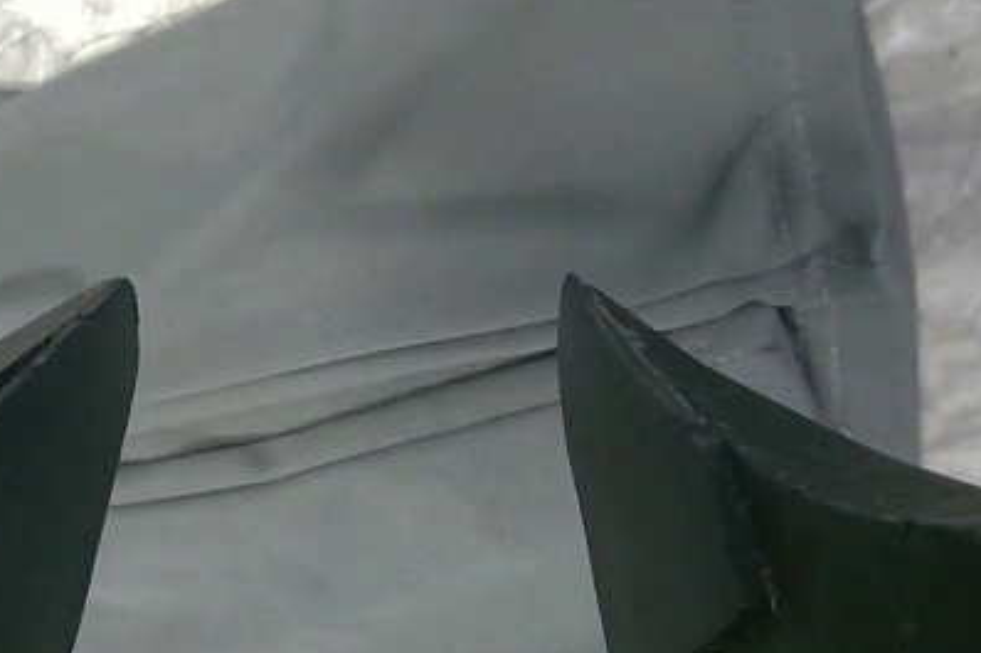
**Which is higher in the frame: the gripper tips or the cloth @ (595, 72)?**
The cloth @ (595, 72).

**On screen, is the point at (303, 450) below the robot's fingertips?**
Yes.

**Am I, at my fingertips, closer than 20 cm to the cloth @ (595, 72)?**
Yes.

